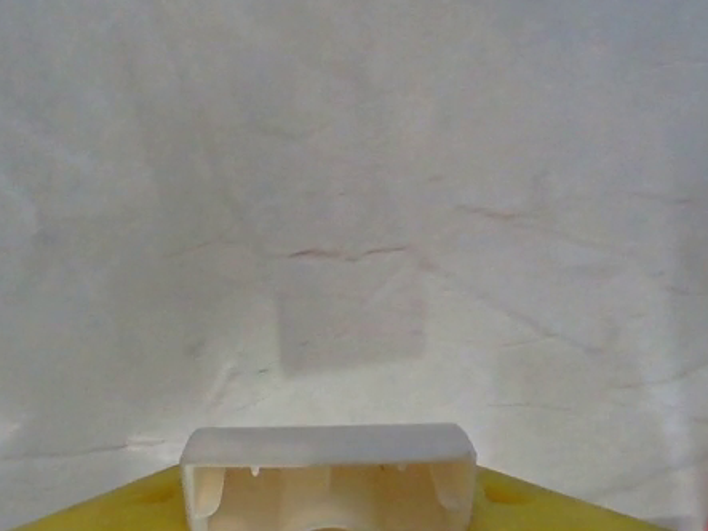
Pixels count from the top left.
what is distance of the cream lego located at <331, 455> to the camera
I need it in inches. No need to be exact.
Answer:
approx. 3 inches
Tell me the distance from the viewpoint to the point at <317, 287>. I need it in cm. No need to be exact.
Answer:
approx. 15 centimeters
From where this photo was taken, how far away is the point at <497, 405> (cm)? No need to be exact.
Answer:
approx. 16 centimeters
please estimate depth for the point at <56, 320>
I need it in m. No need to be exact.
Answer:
approx. 0.14 meters
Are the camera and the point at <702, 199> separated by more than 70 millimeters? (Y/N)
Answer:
Y
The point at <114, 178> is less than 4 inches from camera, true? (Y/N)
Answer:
N
